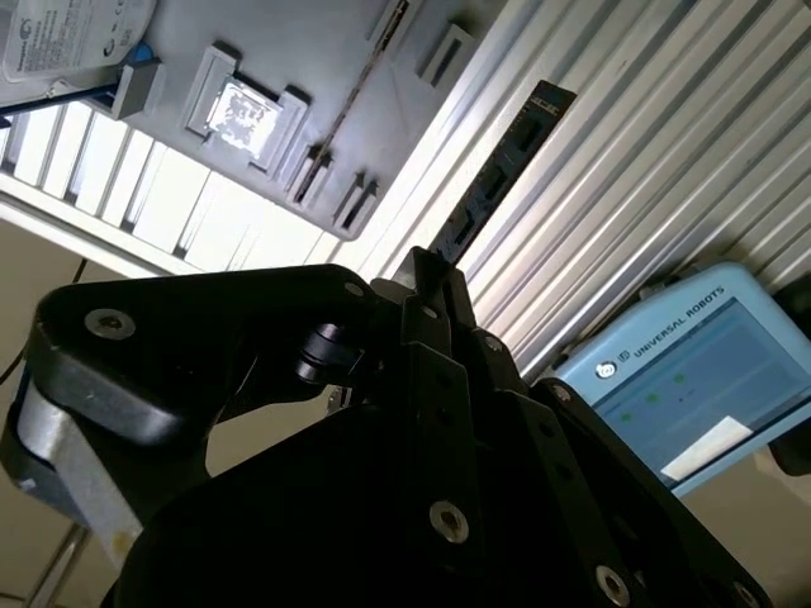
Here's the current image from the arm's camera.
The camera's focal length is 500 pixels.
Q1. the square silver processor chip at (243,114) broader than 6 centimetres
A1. no

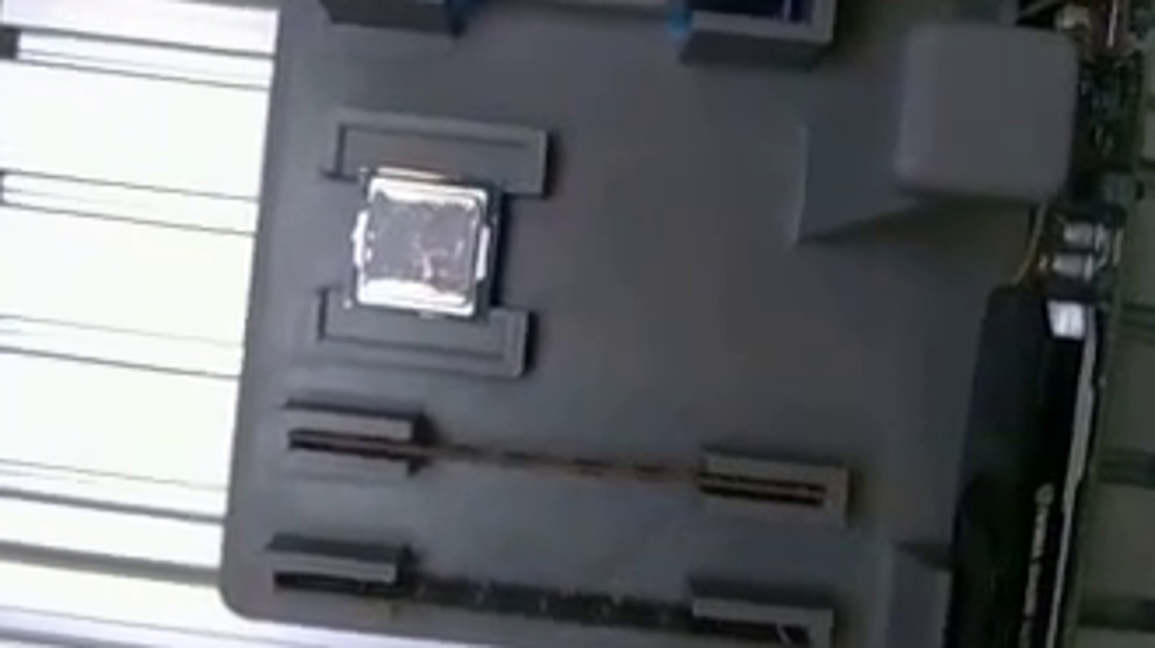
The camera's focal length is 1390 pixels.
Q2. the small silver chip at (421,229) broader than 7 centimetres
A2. no

